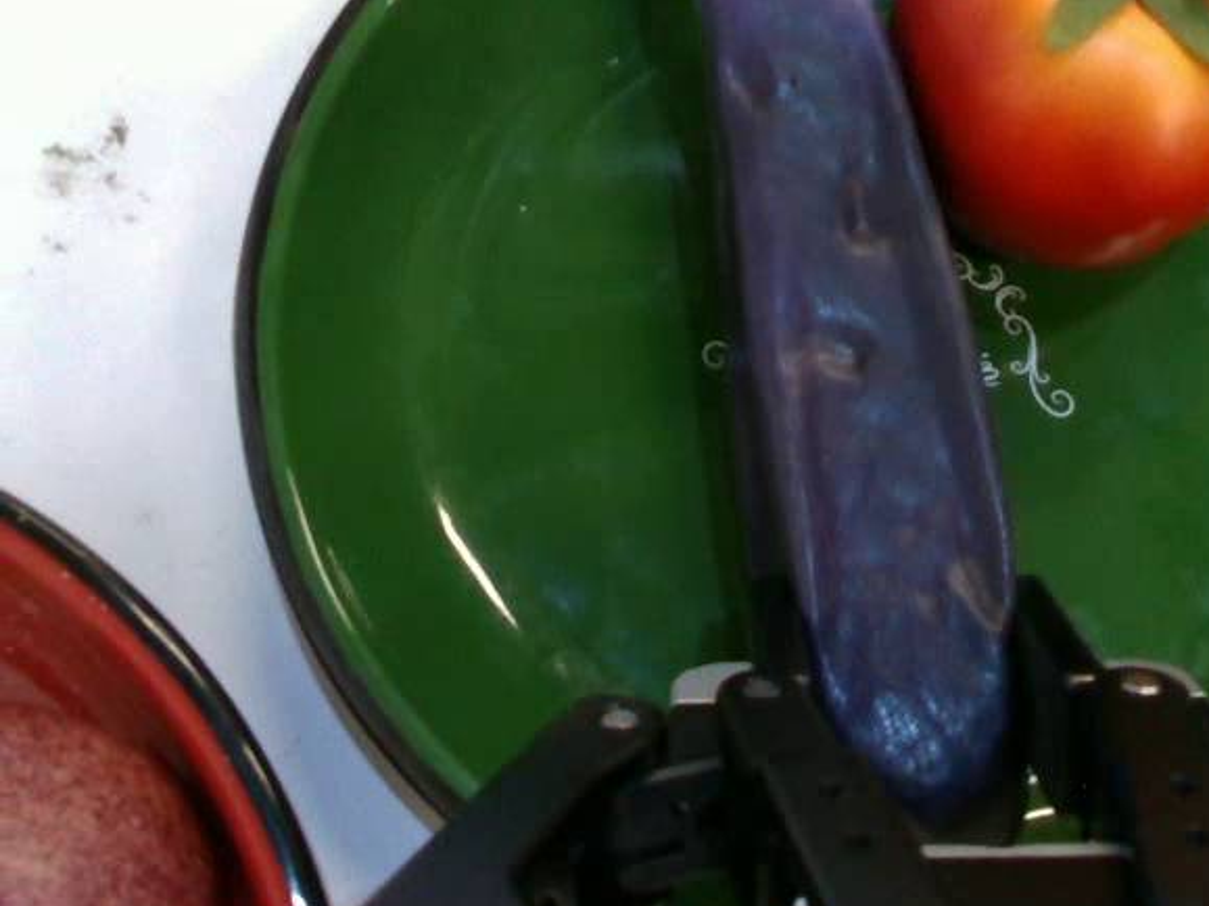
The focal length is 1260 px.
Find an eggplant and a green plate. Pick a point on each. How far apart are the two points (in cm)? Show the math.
Eggplant: pixel (861, 355), depth: about 17.8 cm
Green plate: pixel (481, 324), depth: about 24.1 cm
Gap across the image: about 6.4 cm
Depth gap = 24.1 - 17.8 = 6.3 cm
Straight-line distance = sqrt(gap across the image^2 + depth gap^2) = sqrt(6.4^2 + 6.3^2) = 9.0 cm
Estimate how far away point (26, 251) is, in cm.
25.0
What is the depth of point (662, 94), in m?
0.256
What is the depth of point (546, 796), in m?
0.119
